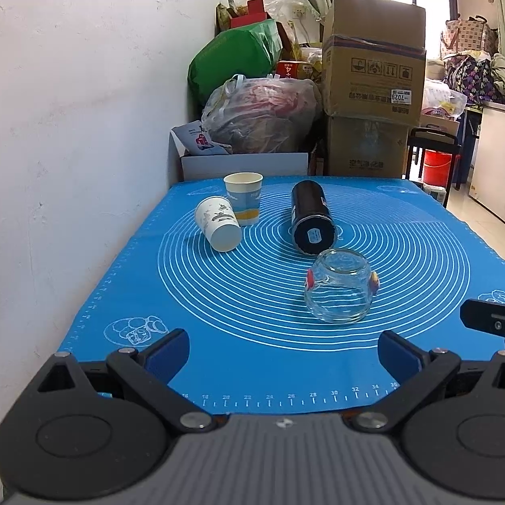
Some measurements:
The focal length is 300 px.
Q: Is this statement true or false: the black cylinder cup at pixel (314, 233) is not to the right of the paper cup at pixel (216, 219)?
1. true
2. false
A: 2
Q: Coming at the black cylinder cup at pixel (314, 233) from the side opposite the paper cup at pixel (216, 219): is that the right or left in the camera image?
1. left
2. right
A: 2
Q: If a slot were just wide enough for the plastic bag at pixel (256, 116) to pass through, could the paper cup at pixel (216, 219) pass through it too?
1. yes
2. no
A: 1
